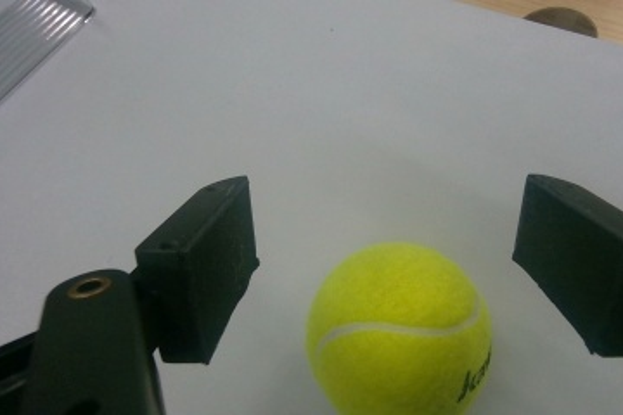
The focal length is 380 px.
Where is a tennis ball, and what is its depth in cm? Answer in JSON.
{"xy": [398, 332], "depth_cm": 10.9}
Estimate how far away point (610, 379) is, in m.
0.148
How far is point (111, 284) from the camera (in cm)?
6.8
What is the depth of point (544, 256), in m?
0.093
